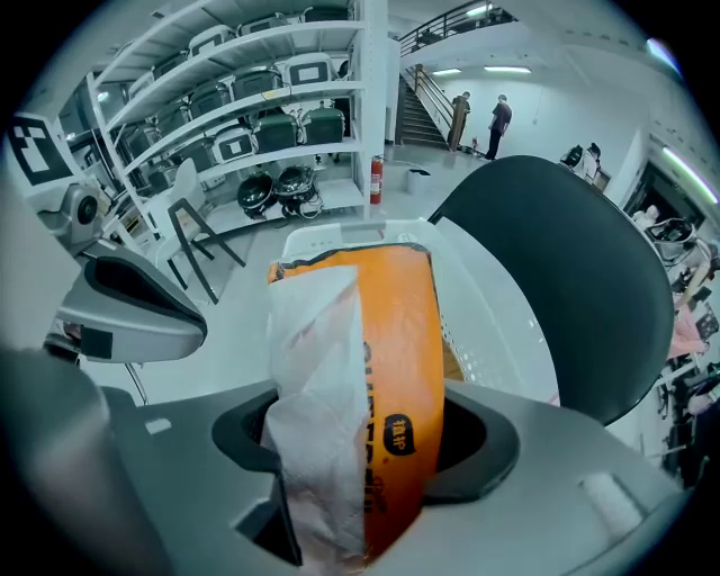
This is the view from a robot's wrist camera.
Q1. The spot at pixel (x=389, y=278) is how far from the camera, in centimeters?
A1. 7.7 centimeters

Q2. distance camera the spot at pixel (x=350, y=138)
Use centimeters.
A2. 116.2 centimeters

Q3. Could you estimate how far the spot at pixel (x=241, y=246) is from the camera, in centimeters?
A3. 125.3 centimeters

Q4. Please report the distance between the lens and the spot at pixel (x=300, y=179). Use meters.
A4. 1.152 meters

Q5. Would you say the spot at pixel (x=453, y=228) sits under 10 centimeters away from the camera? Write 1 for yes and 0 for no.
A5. 0

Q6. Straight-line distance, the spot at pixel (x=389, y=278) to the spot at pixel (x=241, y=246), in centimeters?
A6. 160.8 centimeters

